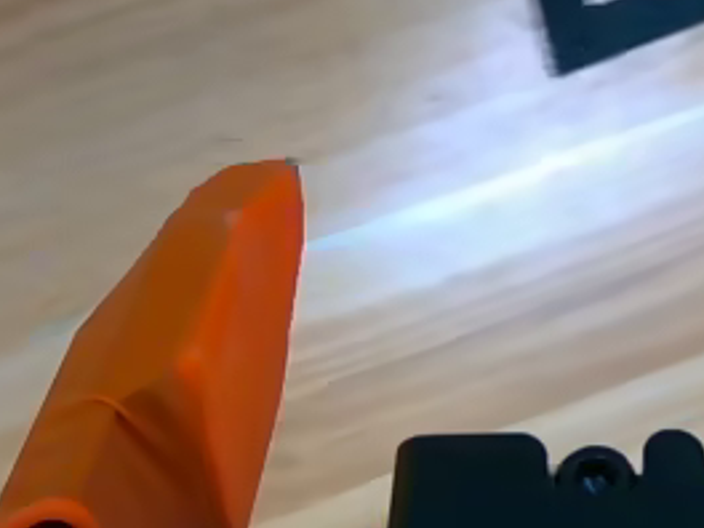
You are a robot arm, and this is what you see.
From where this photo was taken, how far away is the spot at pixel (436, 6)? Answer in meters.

It's 0.353 meters away.

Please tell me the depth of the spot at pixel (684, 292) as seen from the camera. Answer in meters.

0.383 meters from the camera.

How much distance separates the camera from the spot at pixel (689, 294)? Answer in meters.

The depth is 0.383 meters.

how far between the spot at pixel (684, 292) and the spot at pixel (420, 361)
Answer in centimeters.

10.1 centimeters

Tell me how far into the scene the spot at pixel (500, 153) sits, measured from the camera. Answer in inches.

The spot at pixel (500, 153) sits about 14.5 inches away.

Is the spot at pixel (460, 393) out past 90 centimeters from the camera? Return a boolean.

false

